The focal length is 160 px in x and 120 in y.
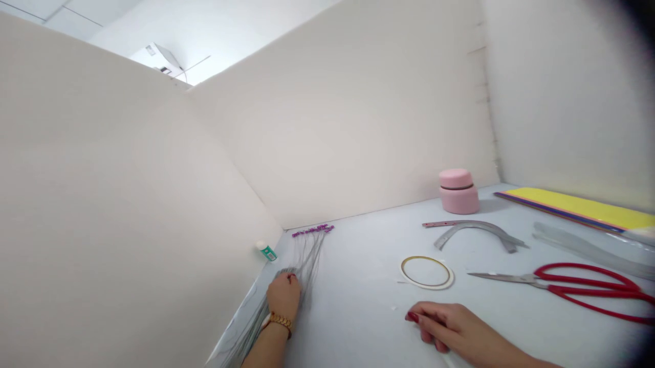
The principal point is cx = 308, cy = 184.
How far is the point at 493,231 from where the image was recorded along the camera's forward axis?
0.374 m

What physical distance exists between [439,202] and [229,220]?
2.349 feet

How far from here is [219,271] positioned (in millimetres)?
506

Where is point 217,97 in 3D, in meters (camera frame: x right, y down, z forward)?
(-0.273, -0.348, 0.478)

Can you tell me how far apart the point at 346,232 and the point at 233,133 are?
0.565m

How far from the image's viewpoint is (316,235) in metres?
0.581

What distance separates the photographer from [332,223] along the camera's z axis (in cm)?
61.3

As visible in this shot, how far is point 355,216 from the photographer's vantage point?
0.620 m

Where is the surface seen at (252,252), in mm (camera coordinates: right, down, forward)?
(-176, 289, 506)

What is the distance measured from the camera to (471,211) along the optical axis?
1.483ft

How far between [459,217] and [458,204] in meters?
0.050

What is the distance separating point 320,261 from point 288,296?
0.149 meters

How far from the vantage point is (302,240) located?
58.2cm

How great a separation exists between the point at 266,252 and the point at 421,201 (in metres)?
0.599

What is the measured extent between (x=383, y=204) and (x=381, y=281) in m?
0.347

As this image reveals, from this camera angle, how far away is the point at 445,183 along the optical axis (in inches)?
17.63

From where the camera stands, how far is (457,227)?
41.8 centimetres

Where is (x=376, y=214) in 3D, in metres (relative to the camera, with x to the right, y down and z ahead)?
(0.253, 0.149, 0.588)
